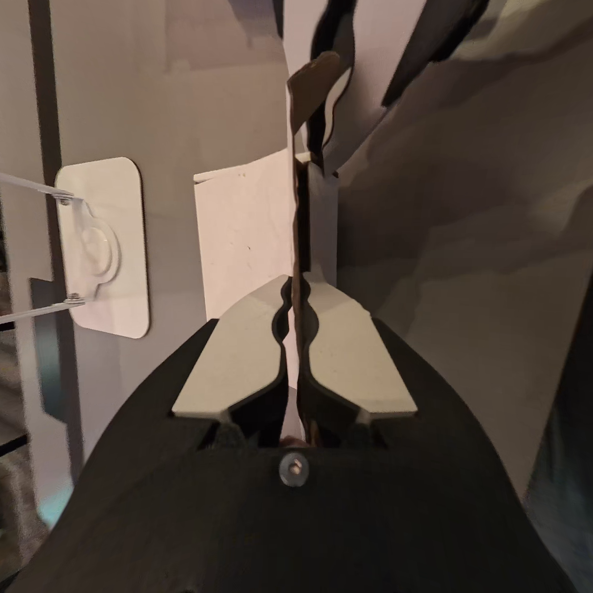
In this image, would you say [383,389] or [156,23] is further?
[156,23]

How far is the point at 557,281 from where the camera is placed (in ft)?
0.553

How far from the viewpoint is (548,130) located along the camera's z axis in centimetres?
16.0

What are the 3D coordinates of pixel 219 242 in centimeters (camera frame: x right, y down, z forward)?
(-5.9, -4.1, 19.1)

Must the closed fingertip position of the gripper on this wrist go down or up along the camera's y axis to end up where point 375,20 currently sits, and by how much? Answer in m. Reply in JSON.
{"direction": "up", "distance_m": 0.093}

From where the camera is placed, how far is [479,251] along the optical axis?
183 millimetres

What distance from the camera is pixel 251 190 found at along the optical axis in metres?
0.168

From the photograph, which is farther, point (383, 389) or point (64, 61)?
point (64, 61)

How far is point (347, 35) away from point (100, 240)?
1.148 ft

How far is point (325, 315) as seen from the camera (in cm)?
9.5

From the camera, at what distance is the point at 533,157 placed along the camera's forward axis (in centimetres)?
16.4

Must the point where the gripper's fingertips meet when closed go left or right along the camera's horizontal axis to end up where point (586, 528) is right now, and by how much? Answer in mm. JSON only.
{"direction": "right", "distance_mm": 221}

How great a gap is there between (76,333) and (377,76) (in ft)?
1.642

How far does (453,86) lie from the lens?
17.4cm

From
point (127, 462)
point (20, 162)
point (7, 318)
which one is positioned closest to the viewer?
point (127, 462)

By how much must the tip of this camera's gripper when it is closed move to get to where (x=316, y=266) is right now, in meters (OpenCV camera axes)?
(0.013, -0.009, 0.017)

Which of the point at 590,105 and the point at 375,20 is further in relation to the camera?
the point at 590,105

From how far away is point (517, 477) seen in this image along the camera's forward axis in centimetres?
19.4

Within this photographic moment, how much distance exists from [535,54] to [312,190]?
165 mm

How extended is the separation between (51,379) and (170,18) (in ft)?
1.839

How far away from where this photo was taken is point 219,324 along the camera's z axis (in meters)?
0.091

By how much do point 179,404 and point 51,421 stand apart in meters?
0.617

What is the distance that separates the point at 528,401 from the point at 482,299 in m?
0.083

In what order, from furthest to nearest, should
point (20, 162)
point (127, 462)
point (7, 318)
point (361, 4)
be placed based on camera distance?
point (20, 162)
point (7, 318)
point (361, 4)
point (127, 462)

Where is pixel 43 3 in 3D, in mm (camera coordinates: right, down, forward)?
(-323, -373, 317)

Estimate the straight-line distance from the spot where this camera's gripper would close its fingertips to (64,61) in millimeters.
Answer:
450

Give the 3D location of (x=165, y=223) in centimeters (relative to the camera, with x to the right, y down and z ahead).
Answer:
(-15.4, -8.6, 29.2)
